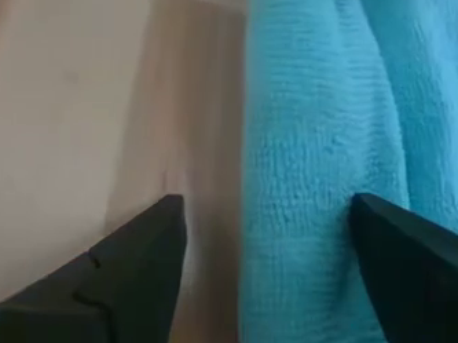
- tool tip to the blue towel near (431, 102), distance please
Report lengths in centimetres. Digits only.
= 5.2
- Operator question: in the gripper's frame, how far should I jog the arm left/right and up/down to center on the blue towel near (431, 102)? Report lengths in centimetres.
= right 4.4 and up 2.2
